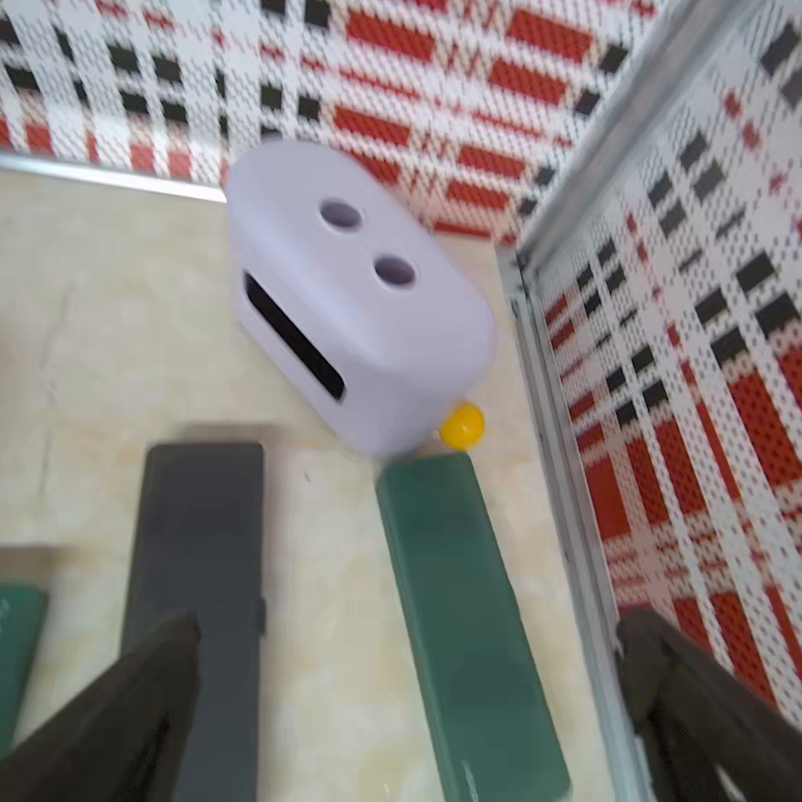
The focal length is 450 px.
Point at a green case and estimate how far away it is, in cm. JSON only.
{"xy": [500, 758], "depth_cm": 25.7}
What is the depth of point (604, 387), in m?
0.420
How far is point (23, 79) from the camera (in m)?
0.363
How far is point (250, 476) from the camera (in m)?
0.283
